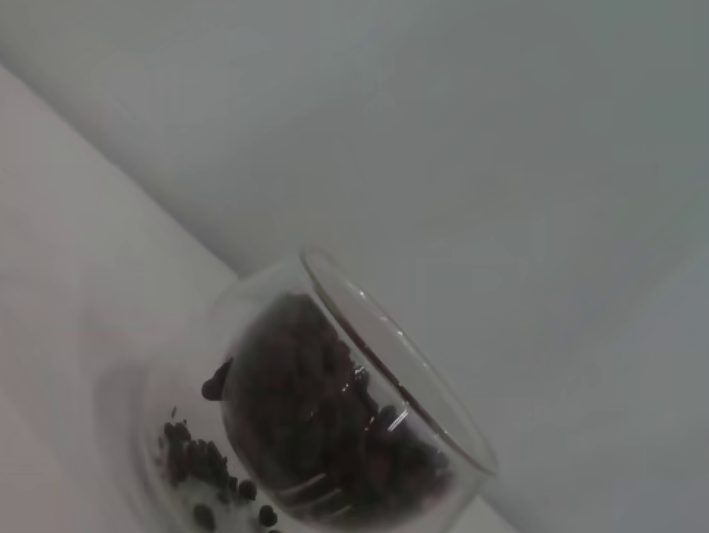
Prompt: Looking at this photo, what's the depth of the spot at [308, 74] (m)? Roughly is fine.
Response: 0.52 m

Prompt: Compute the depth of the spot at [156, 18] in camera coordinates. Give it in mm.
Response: 484 mm

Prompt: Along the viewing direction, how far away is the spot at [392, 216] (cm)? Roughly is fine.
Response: 57 cm

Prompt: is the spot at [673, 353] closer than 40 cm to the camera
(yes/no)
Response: no

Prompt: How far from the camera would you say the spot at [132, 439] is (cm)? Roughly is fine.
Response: 29 cm

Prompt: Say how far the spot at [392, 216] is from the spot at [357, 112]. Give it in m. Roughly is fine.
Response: 0.07 m

